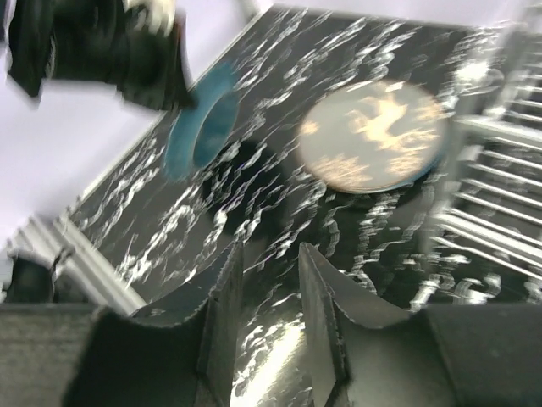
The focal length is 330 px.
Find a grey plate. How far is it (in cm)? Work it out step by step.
Position in the image: (371, 137)
Edges: (299, 136), (444, 136)
Apparent span = 444 - 299 = 145 px
Actual span ≈ 20.9 cm
Distance from the camera = focal length · actual span / apparent span = 330 · 20.9 / 145 = 47.6 cm
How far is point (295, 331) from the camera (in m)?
0.412
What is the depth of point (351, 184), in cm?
46.1
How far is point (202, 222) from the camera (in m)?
0.549
